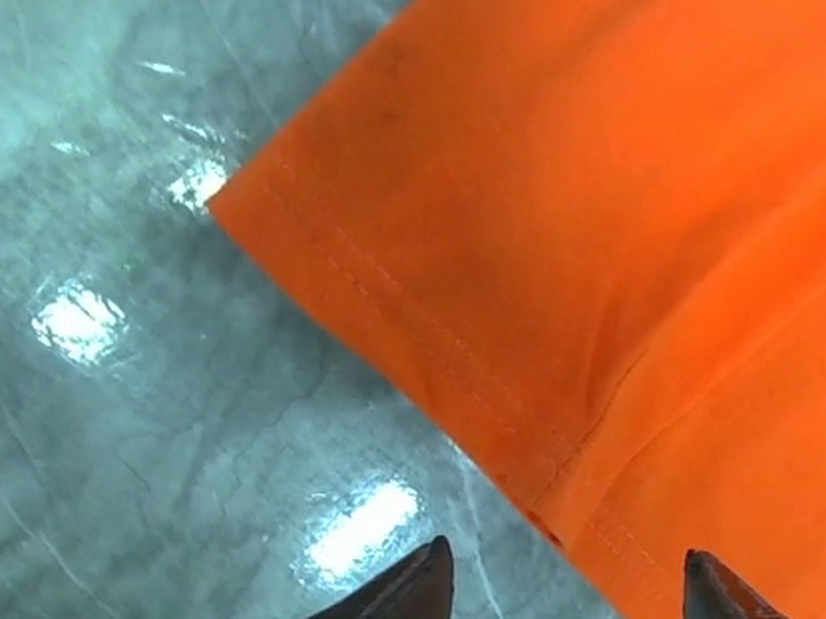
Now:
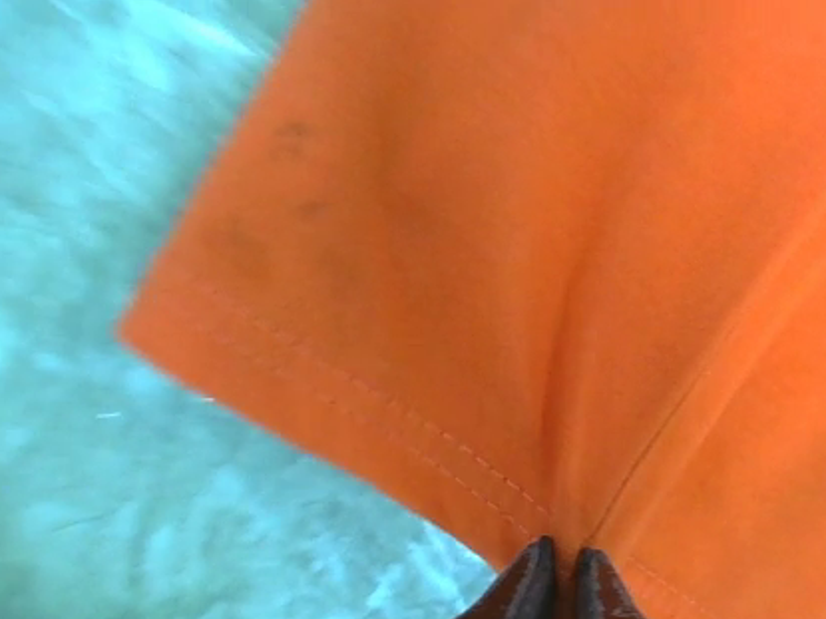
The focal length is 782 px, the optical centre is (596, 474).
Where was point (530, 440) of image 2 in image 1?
[576, 416]
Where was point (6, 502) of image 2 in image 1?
[80, 405]
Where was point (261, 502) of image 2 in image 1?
[324, 443]
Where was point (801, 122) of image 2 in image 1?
[824, 192]
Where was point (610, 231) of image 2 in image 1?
[670, 250]
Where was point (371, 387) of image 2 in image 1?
[454, 347]
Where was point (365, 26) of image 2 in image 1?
[519, 45]
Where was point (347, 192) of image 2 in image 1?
[471, 175]
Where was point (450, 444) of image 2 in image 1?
[511, 409]
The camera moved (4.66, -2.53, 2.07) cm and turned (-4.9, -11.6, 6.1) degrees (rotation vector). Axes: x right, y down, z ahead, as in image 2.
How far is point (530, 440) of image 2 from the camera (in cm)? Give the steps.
Same point in image 1: (576, 416)
Lens distortion: small
Corrected for the turn = (576, 416) rotated by (4.9, 11.6, -6.1) degrees = (726, 341)
Disparity in x = 726 - 530 = 196 px
Pixels from centre = 726 - 596 = 130 px
Depth = (focal length · move right - pixels from centre · move ahead) / disparity = (782 · 4.66 - 130 · 2.07) / 196 = (3644.12 - 269.1) / 196 = 3375.02 / 196 = 17.2 cm
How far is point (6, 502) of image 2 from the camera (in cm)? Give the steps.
Same point in image 1: (80, 405)
Lens distortion: too large to triangulate
Depth ≈ 16.1 cm
